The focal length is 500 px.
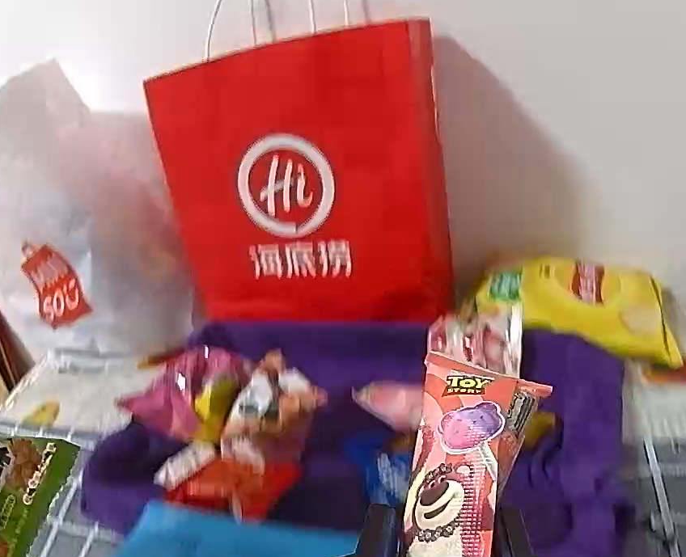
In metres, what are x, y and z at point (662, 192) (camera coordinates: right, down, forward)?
(0.293, -0.097, 0.401)

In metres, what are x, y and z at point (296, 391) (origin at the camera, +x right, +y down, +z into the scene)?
(-0.029, 0.067, 0.297)

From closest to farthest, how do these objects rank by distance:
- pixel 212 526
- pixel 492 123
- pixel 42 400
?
pixel 212 526, pixel 492 123, pixel 42 400

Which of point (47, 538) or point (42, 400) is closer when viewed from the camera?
point (47, 538)

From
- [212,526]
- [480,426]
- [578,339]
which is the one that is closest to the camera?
[480,426]

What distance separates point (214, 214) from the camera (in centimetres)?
42.9

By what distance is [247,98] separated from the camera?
1.210 feet

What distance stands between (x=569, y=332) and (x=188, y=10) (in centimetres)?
46.7

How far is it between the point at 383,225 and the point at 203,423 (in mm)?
195

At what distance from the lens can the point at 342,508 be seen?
0.277m

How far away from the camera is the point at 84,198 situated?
0.420 m

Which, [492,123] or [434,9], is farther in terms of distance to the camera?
[492,123]

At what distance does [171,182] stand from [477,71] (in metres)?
0.280

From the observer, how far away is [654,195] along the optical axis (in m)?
0.406

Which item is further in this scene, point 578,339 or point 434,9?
point 434,9

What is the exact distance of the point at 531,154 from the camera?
430 mm

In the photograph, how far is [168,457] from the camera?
34.6 cm

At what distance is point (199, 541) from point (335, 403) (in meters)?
0.180

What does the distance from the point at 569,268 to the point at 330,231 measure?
21.4 cm

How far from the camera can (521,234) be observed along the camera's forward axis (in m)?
0.466

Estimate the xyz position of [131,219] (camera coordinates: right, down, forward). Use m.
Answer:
(-0.208, -0.066, 0.459)

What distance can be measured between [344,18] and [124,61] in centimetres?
24.5

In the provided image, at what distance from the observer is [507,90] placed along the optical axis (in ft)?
1.340
